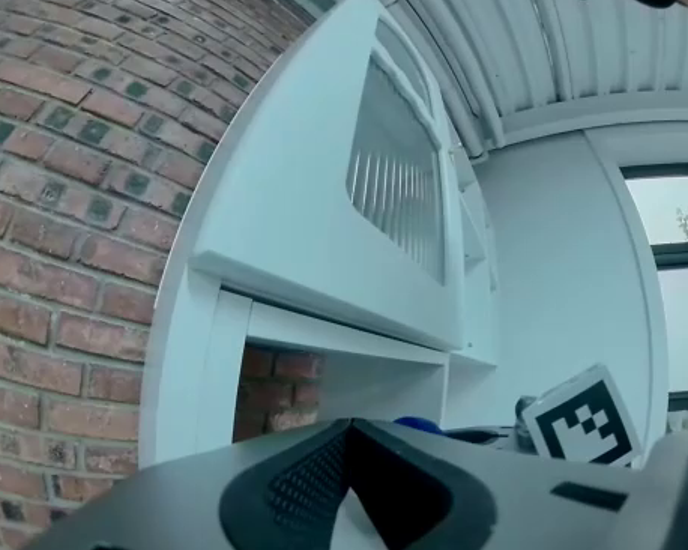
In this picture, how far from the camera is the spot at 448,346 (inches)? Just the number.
9.2

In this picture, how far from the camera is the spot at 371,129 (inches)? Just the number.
7.1

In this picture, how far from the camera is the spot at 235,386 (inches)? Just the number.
3.1

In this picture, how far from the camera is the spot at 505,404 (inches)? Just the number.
28.6

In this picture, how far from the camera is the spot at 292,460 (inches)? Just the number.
2.3

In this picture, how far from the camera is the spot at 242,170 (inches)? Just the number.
3.3

